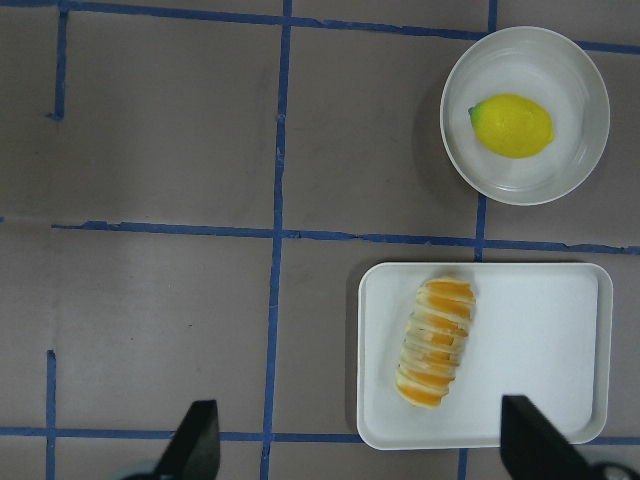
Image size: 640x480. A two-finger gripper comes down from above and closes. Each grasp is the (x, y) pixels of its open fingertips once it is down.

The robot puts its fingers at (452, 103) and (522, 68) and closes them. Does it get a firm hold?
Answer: No

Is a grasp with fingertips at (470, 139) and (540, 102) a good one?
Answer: Yes

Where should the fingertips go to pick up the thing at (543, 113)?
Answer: [[495, 88], [521, 165]]

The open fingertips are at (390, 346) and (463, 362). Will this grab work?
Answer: Yes

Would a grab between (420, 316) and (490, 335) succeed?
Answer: No

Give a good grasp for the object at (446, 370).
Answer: [[396, 328], [466, 345]]

